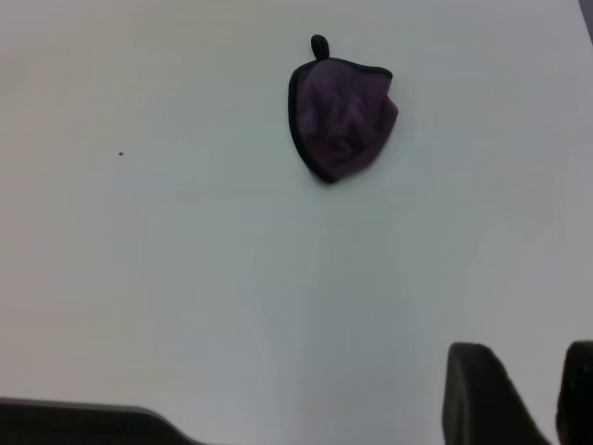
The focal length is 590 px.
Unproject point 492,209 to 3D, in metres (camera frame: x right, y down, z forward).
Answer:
(0.189, -0.012, 0.571)

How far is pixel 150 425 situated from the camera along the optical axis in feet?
1.492

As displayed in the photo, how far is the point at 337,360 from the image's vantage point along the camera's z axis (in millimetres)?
487

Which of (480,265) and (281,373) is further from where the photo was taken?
(480,265)

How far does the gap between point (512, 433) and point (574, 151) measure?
591 mm

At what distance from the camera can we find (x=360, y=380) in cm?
47.8

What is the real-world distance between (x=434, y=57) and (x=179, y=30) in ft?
0.958

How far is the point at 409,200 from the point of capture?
57.2cm

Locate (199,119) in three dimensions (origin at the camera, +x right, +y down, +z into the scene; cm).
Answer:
(-10.1, -10.6, 61.0)

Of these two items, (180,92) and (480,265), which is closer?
(480,265)

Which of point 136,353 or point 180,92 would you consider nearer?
point 136,353

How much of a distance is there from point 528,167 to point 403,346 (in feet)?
0.785

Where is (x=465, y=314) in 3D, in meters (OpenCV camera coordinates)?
(0.146, 0.080, 0.513)

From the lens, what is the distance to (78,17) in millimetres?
679

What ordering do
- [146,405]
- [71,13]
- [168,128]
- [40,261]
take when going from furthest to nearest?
1. [71,13]
2. [168,128]
3. [40,261]
4. [146,405]

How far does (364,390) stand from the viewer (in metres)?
0.475

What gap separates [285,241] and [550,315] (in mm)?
240

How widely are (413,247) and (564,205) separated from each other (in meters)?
0.161

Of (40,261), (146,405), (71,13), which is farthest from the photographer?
(71,13)

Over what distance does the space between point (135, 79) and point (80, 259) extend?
8.58 inches

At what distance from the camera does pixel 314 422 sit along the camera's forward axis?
1.509ft

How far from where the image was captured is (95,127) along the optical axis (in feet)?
1.964

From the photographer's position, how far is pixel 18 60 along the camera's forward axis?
640mm
